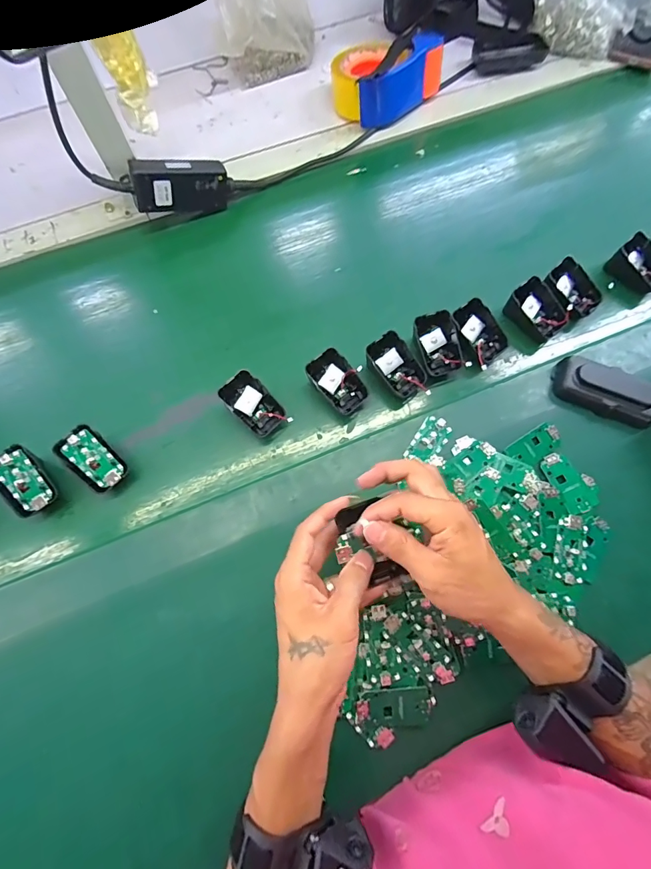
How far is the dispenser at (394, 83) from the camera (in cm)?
59.2
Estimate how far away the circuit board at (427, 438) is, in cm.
43.8
